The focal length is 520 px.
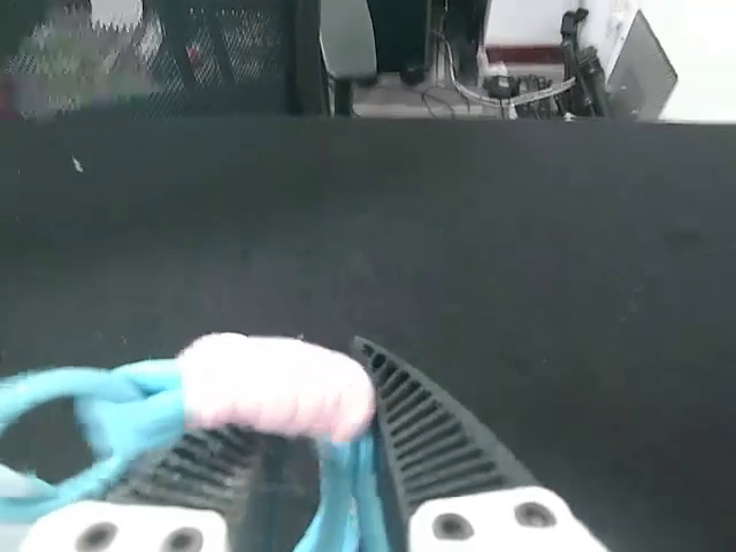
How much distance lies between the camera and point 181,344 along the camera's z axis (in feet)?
0.989

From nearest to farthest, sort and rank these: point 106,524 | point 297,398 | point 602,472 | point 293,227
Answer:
point 106,524 → point 297,398 → point 602,472 → point 293,227

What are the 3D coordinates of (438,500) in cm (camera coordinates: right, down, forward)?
(0.9, 3.5, 8.0)

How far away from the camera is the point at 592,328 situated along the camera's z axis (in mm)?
285

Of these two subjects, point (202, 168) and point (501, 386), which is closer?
point (501, 386)

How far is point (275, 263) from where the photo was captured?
0.330m

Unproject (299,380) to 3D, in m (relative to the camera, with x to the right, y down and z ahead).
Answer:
(-0.016, 0.021, 0.106)

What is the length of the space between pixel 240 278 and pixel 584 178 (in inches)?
9.32

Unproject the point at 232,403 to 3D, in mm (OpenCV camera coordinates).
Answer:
(-28, 24, 100)

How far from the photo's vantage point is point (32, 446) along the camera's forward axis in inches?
10.75

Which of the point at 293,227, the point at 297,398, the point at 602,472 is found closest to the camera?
the point at 297,398

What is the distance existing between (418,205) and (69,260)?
23.5 cm

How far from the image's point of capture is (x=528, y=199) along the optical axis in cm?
34.4

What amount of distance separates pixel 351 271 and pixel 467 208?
9.0cm

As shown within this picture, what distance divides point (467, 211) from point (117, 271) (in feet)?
0.758

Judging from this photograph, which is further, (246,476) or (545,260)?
(545,260)

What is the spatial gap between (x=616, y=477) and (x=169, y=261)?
284 millimetres

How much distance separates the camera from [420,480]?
88 mm

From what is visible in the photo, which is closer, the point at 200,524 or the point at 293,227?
the point at 200,524

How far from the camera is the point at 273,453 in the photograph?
0.100 metres

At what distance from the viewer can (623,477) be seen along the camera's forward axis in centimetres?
24.0

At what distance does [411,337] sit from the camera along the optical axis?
0.291m

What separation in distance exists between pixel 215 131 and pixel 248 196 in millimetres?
84
